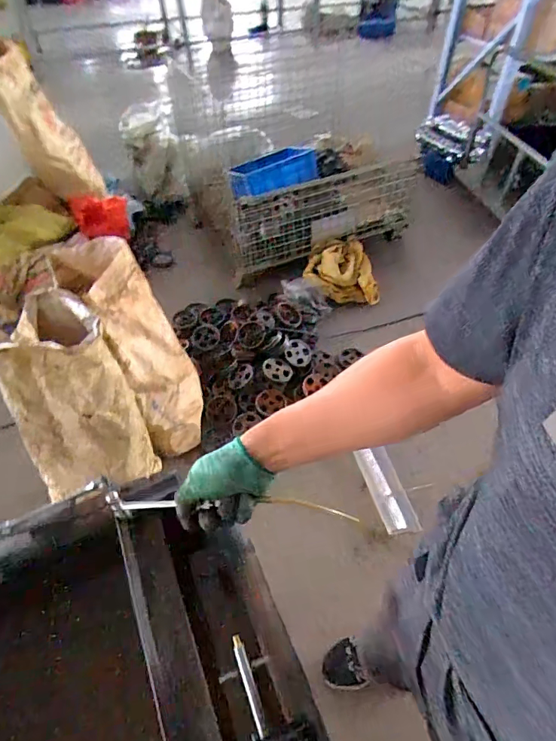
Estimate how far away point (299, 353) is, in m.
1.81
